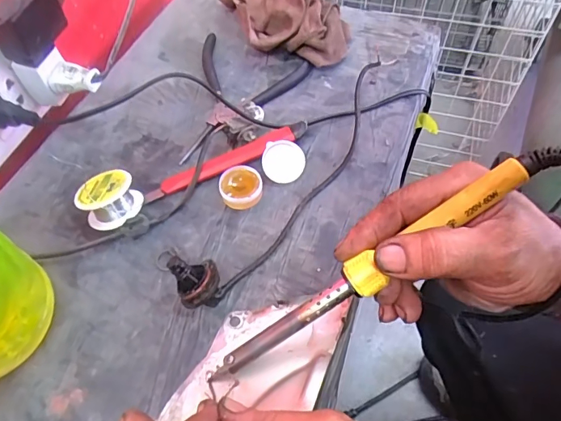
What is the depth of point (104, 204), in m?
0.33
